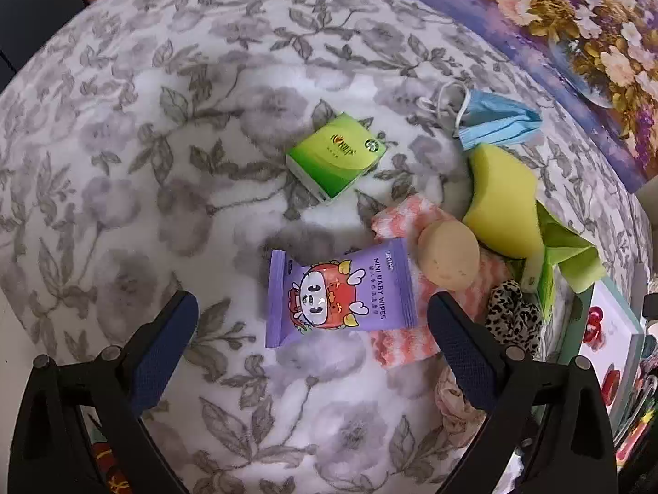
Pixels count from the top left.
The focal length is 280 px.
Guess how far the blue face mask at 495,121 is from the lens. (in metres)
It's roughly 0.203 metres from the lens.
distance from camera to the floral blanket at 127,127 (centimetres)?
That's 21.7 centimetres.
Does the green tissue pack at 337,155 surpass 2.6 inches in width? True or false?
false
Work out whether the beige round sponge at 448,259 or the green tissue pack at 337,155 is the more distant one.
I think the green tissue pack.
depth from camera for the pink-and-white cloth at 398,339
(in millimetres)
About 174 millimetres.
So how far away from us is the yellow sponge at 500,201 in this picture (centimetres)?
18.6 centimetres from the camera.
